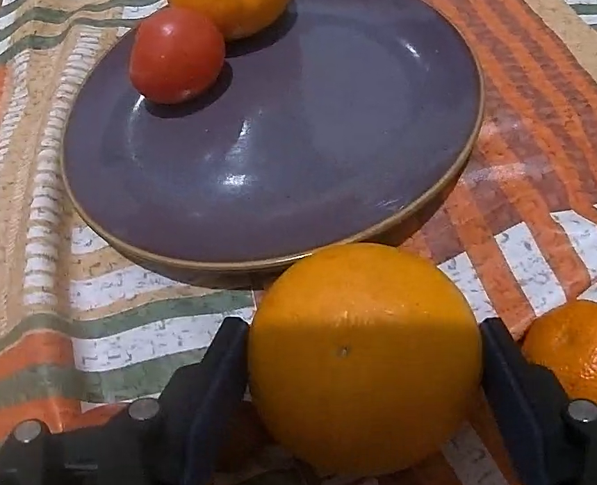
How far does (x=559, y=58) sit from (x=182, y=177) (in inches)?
7.82

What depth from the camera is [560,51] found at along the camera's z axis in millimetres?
185

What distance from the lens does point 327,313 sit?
9.7 centimetres

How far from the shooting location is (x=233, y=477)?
0.386ft

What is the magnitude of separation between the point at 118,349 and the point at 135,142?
0.09m

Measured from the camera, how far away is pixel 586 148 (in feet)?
0.51

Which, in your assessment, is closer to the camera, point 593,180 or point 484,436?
point 484,436

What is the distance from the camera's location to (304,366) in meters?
0.09

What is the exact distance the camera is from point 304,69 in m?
0.19

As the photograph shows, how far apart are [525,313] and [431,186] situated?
0.178 feet

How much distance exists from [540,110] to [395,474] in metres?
0.16

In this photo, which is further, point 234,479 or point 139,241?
point 139,241

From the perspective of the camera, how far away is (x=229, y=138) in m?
0.18

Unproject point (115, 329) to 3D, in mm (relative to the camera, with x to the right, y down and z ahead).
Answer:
(-68, 32, 144)

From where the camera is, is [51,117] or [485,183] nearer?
[485,183]

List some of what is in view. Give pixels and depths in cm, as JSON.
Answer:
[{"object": "small mandarin", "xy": [581, 351], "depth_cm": 9.6}, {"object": "purple plate", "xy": [295, 156], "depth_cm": 16.8}, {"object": "red tomato", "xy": [176, 56], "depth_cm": 16.3}]

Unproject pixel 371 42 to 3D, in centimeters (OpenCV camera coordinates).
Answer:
(3.3, -9.8, 19.0)

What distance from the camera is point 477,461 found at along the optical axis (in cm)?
11.0
